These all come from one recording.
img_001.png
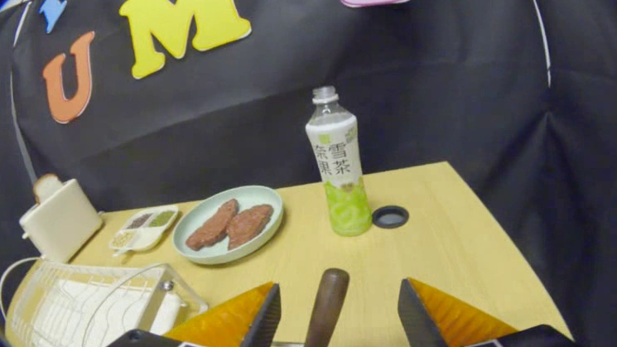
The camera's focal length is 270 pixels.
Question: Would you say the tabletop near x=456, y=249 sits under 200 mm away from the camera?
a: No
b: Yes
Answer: a

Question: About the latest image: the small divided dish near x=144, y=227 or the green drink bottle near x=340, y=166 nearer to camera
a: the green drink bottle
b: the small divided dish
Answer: a

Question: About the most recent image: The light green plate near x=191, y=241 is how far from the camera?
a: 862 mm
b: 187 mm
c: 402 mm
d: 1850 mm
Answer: c

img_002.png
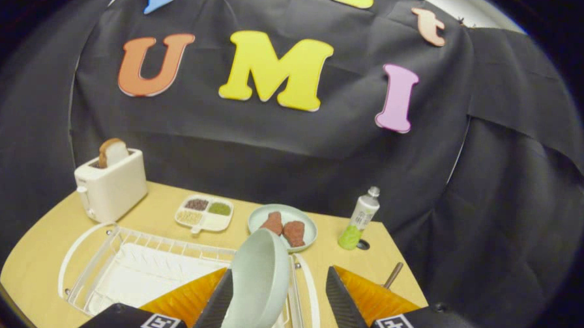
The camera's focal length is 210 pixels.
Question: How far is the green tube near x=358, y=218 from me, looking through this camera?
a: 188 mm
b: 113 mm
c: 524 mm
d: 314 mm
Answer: c

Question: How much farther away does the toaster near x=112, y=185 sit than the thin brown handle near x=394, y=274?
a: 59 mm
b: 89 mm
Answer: b

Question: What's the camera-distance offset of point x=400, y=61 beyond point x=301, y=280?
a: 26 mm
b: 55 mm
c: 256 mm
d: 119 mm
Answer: c

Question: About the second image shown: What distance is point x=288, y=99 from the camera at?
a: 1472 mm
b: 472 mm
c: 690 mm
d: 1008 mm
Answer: c

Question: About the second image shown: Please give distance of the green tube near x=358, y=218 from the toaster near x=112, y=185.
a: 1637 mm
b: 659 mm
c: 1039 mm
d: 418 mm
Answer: b

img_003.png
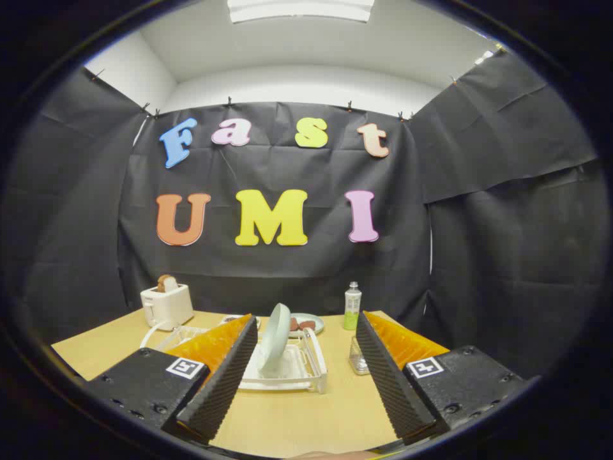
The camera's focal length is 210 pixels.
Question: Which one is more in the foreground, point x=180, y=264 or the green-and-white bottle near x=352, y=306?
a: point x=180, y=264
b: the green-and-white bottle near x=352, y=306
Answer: b

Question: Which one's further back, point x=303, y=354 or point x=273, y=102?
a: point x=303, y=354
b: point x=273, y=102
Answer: b

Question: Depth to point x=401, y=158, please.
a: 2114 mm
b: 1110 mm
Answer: b

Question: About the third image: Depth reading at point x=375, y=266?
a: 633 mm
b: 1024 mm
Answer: b

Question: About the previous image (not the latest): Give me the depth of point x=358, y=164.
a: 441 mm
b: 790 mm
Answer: b

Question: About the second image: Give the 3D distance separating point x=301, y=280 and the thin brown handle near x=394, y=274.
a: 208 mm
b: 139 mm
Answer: a

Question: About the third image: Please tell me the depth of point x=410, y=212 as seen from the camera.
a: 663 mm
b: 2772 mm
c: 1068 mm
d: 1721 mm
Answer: c

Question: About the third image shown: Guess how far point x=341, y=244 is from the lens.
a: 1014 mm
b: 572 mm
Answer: a

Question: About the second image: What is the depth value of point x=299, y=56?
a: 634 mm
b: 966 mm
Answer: a

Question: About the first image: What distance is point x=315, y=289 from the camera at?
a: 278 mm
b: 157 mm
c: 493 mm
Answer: a

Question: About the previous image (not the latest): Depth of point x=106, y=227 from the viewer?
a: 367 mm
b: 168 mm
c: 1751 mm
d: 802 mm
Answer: a

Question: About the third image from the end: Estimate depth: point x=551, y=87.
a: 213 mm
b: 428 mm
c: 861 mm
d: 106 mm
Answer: b

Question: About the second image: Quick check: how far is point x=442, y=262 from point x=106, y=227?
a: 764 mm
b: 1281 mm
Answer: b

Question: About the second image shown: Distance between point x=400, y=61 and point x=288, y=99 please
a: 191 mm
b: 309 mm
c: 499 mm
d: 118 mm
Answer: c

